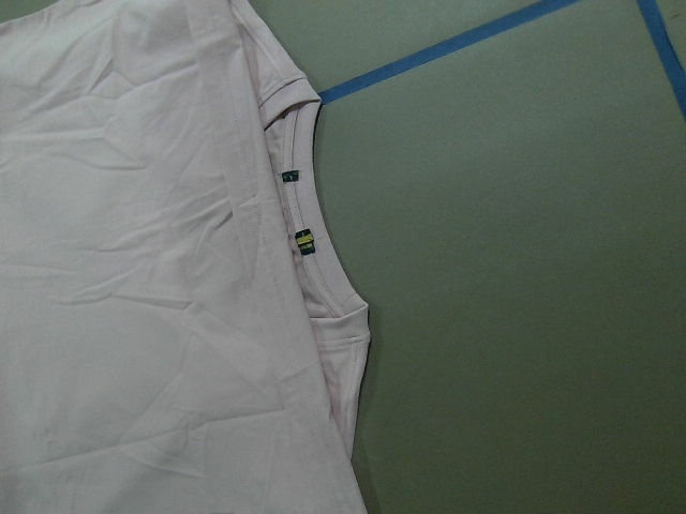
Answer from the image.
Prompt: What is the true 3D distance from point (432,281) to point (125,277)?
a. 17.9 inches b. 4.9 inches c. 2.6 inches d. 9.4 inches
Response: d

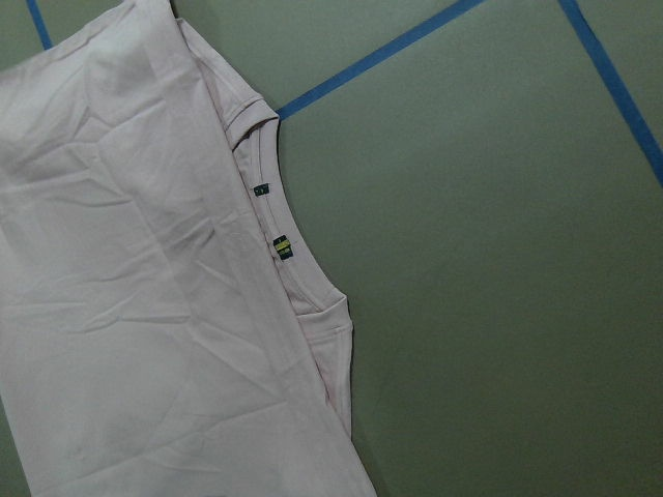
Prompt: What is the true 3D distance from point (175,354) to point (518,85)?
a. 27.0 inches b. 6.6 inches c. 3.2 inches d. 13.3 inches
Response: d

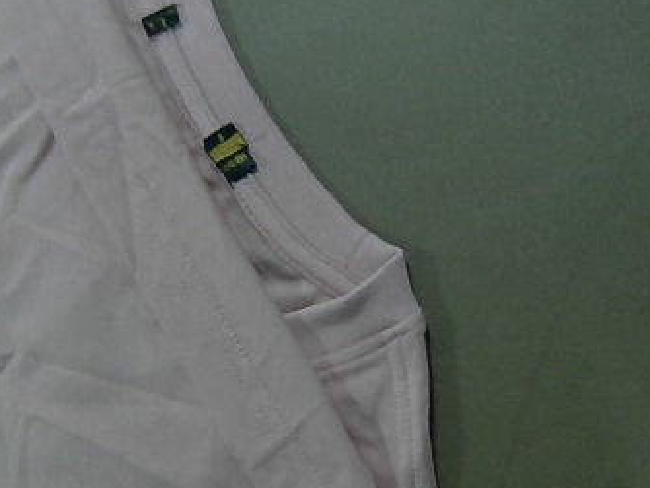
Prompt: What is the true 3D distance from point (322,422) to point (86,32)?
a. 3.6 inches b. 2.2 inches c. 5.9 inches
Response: c

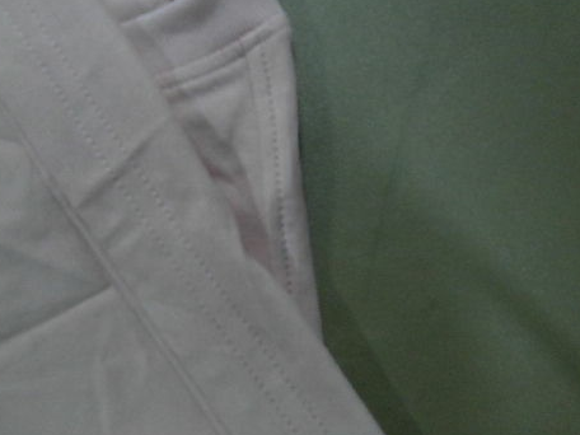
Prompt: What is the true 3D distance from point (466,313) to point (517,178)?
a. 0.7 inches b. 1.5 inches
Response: b

